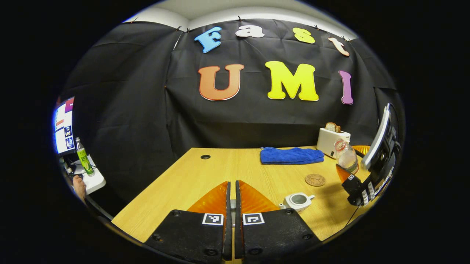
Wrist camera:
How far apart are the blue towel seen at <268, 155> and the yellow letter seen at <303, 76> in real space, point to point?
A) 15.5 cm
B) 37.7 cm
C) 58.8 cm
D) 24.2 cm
C
